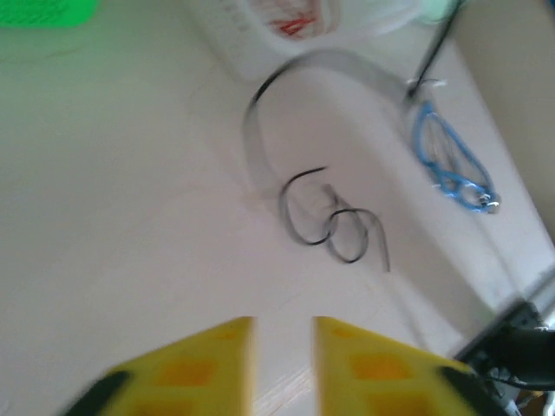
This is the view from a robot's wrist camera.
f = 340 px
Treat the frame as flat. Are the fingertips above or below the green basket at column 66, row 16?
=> The fingertips appear below the green basket at column 66, row 16 in the frame.
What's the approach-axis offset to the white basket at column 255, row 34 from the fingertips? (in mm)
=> 239 mm along the approach axis.
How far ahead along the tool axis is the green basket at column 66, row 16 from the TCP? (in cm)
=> 24.7 cm from the fingertips.
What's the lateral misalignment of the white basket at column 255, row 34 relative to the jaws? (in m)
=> From here, 0.022 m left.
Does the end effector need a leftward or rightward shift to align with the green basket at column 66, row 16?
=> Left, that's it.
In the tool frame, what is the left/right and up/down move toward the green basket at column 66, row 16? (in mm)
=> It's 177 mm left and 93 mm up.
